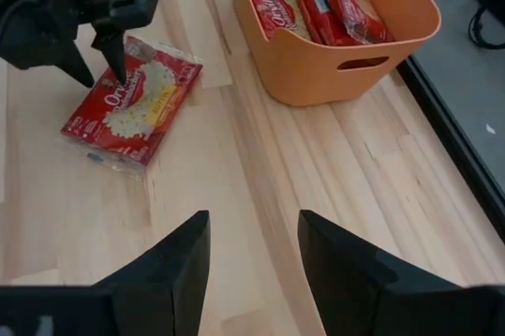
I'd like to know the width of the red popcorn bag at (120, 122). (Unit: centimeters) 9.9
